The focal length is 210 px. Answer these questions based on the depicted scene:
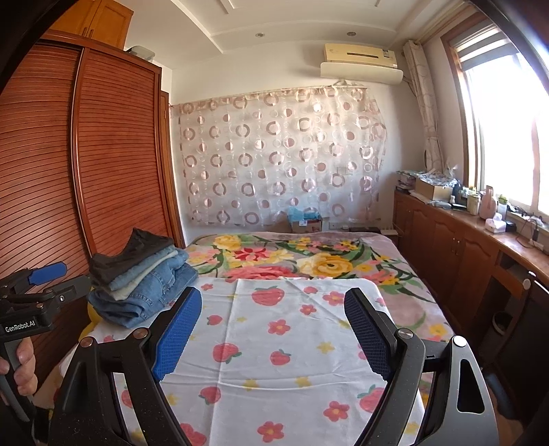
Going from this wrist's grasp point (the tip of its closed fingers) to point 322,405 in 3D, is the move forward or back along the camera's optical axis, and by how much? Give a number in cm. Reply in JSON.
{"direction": "forward", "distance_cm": 9.6}

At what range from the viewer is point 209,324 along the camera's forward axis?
0.407m

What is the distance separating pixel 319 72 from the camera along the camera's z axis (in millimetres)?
1654

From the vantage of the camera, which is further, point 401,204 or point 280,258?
point 401,204

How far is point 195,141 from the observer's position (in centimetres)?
202.2

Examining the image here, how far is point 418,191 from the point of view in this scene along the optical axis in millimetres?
1543

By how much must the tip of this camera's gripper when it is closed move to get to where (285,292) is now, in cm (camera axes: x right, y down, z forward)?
(2.8, 10.5, 37.5)

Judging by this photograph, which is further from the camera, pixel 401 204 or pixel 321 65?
pixel 401 204

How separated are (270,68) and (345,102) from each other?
32.53 inches

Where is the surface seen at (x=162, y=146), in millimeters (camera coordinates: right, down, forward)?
(-762, -600, 1241)

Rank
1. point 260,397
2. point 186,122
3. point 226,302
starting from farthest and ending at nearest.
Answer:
point 186,122, point 226,302, point 260,397

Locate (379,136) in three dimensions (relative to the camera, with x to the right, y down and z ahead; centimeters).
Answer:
(105.1, -96.4, 178.5)

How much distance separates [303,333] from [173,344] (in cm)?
34.1

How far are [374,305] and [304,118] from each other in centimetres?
190.4

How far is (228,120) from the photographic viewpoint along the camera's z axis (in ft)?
6.295

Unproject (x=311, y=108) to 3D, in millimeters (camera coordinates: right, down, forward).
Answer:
(368, -1206, 1796)

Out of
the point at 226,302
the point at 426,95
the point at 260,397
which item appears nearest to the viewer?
the point at 260,397

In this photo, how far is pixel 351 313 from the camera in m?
0.105

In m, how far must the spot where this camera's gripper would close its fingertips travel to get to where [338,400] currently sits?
0.245

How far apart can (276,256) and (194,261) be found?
0.494 meters

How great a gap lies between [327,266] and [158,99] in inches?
60.88

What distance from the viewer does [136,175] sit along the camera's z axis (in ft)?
3.356

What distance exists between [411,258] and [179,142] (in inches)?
102.99

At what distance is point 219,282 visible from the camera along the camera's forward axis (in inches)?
22.08

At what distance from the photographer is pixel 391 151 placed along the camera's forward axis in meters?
1.823

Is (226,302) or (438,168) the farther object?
(438,168)

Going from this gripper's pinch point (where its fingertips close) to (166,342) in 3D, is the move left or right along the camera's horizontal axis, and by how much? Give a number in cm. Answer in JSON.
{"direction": "left", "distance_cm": 4.5}
